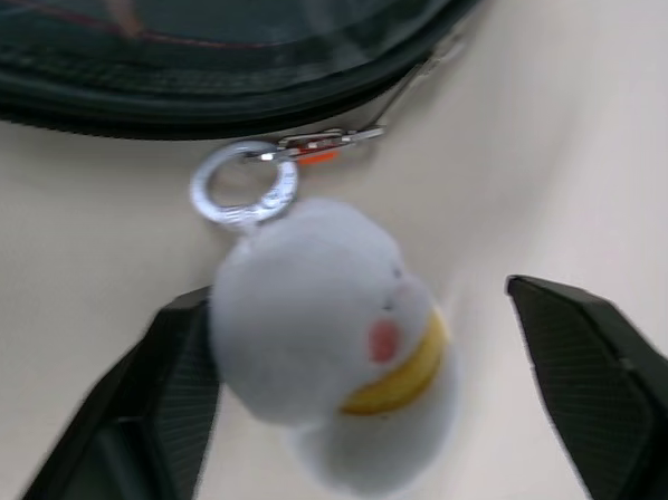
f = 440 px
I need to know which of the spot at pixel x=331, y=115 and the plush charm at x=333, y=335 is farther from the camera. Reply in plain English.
The spot at pixel x=331, y=115 is deeper.
